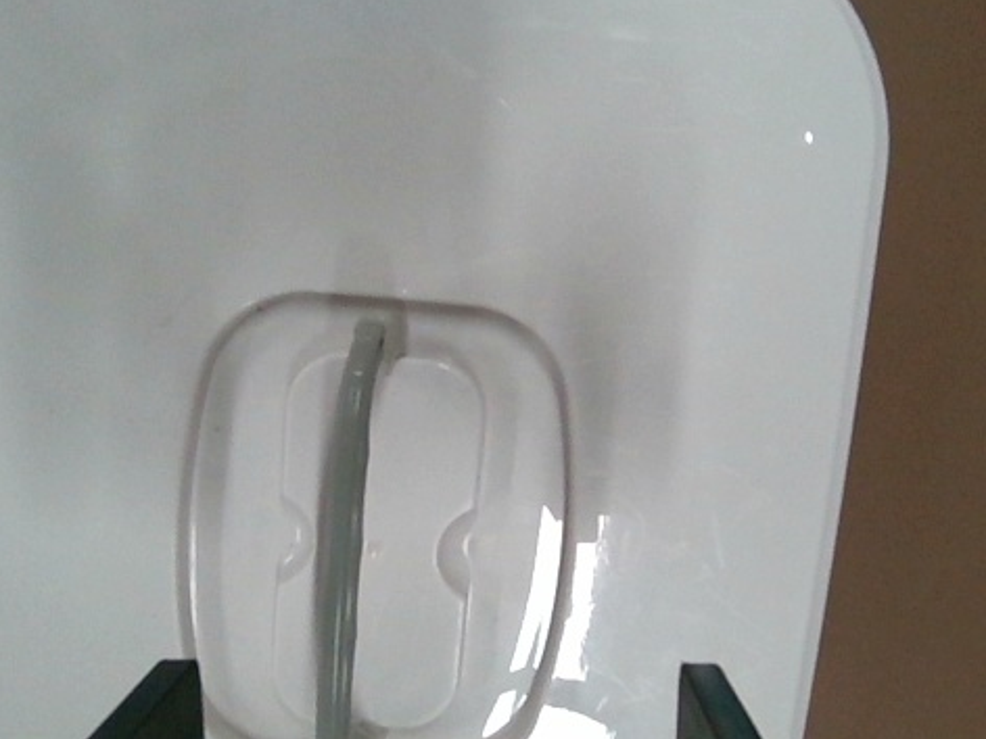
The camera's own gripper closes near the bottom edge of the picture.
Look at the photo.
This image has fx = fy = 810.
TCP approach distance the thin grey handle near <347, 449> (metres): 0.035
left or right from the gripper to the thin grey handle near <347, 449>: left
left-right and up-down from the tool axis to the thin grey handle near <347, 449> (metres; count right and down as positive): -0.024, -0.048
